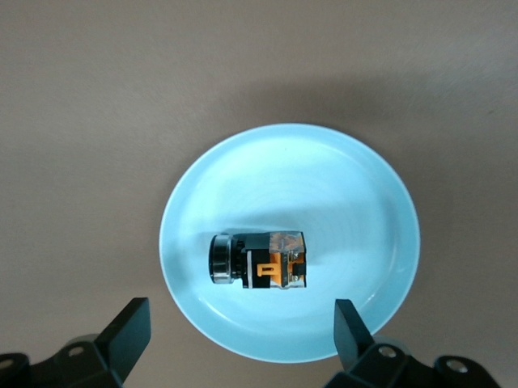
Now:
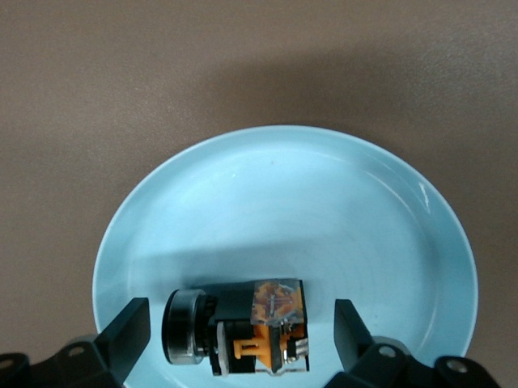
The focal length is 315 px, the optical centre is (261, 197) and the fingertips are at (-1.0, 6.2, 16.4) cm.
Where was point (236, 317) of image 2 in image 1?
[259, 248]
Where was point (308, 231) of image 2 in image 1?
[308, 197]
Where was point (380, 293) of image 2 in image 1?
[357, 245]
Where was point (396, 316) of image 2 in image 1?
[368, 260]
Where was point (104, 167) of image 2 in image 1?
[169, 148]
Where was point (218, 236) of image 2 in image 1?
[246, 198]
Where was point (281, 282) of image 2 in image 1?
[288, 233]
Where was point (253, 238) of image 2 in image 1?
[270, 200]
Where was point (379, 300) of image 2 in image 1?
[355, 249]
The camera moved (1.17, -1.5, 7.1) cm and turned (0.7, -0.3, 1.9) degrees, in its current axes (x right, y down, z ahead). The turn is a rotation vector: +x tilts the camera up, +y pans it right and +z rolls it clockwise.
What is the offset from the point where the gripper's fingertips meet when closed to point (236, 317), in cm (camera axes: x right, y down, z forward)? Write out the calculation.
In image 1: (259, 248)
Lens distortion: small
With the camera's turn undone = (259, 248) rotated by (-0.7, 0.3, -1.9) degrees = (262, 252)
Shift in y = 252 - 317 = -65 px
Pixels from centre = 252 - 197 = 55 px
Depth = (focal length · move down - pixels from centre · move ahead) / shift = (315 · (-1.5) - 55 · 7.1) / (-65) = (-472.5 - 390.5) / (-65) = -863 / (-65) = 13.3 cm
Right of the camera = (x - centre x) · depth / focal length = (236 - 261) · 13.3 / 315 = -1.1 cm
Down from the camera = (y - centre y) · depth / focal length = (317 - 197) · 13.3 / 315 = 5.1 cm
From the fingertips = (right, down, depth) - fingertips = (-1.1, 5.1, 13.3) - (-1.0, 6.2, 16.4) = (-0.1, -1.1, -3.1) cm
If I closed now, would that point be between the fingertips? maybe
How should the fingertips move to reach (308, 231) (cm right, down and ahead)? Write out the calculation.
In image 1: (308, 197)
Lens distortion: small
With the camera's turn undone = (308, 197) rotated by (-0.7, 0.3, -1.9) degrees = (310, 199)
Shift in y = 199 - 231 = -32 px
Pixels from centre = 199 - 197 = 2 px
Depth = (focal length · move down - pixels from centre · move ahead) / shift = (315 · (-1.5) - 2 · 7.1) / (-32) = (-472.5 - 14.2) / (-32) = -486.7 / (-32) = 15.2 cm
Right of the camera = (x - centre x) · depth / focal length = (308 - 261) · 15.2 / 315 = 2.3 cm
Down from the camera = (y - centre y) · depth / focal length = (231 - 197) · 15.2 / 315 = 1.6 cm
From the fingertips = (right, down, depth) - fingertips = (2.3, 1.6, 15.2) - (-1.0, 6.2, 16.4) = (3.3, -4.6, -1.2) cm
If I closed now, would that point be between the fingertips? no
